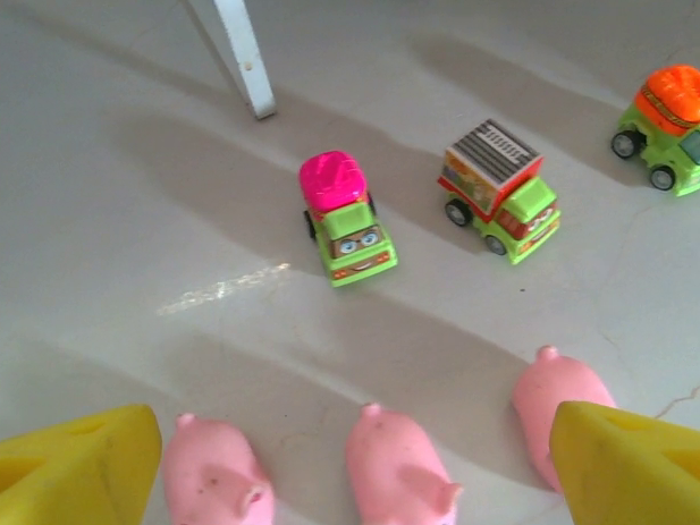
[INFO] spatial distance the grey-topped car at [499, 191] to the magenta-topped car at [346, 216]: 5.9 centimeters
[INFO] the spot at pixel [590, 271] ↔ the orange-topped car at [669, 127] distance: 7.1 centimeters
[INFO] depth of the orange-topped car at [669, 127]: 18.9 centimeters
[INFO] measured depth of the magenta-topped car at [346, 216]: 17.4 centimeters
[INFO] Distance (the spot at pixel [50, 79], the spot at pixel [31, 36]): 5.2 centimeters
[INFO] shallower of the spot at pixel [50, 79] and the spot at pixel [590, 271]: the spot at pixel [590, 271]
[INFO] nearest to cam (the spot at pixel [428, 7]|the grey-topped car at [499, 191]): the grey-topped car at [499, 191]
